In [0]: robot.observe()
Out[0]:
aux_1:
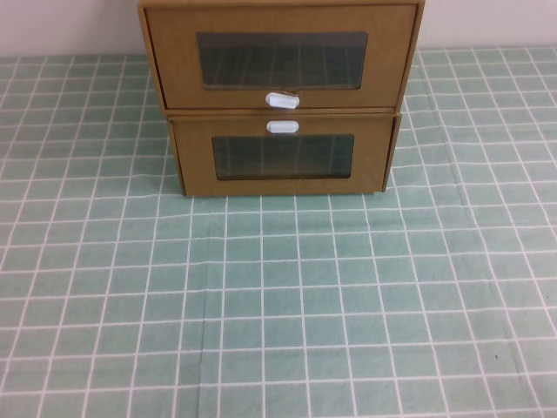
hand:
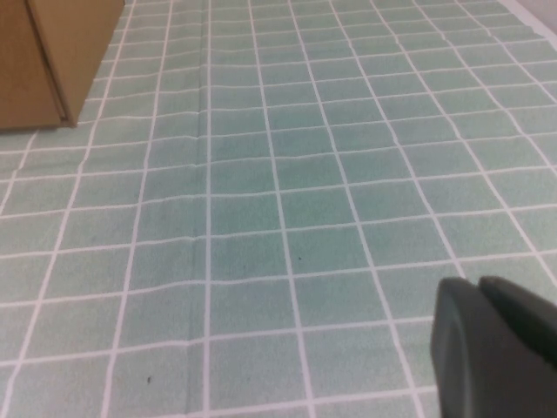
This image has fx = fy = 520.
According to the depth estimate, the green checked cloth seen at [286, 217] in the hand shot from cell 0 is 340 mm from the camera.
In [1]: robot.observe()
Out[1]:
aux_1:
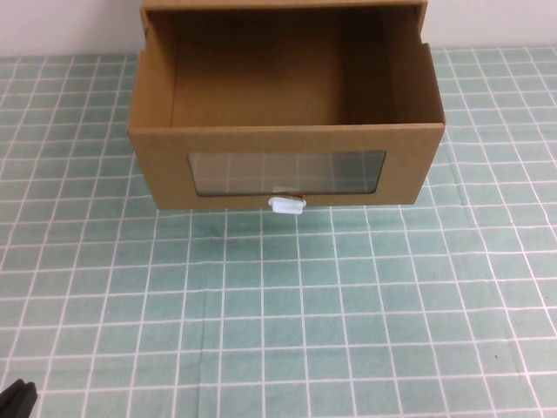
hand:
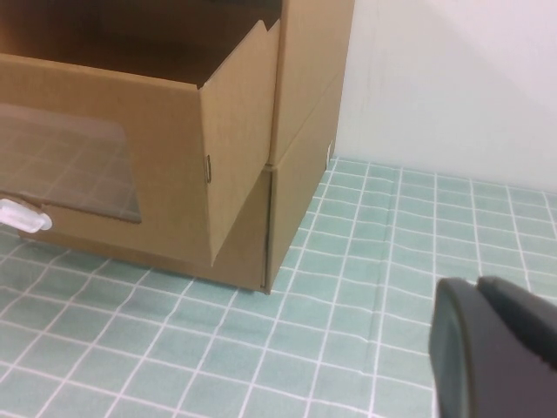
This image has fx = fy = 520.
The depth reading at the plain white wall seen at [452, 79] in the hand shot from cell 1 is 692 mm.
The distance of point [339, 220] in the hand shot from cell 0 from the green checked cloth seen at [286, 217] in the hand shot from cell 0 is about 34 mm.
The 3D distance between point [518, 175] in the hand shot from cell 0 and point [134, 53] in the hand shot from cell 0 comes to 385 mm.
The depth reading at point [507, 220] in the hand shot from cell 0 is 331 mm.
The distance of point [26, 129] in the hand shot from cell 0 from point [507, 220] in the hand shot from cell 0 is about 373 mm.
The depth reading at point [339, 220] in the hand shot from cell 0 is 336 mm.
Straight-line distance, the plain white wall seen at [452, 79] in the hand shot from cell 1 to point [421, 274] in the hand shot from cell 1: 287 mm.
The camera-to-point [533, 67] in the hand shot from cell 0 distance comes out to 480 mm.
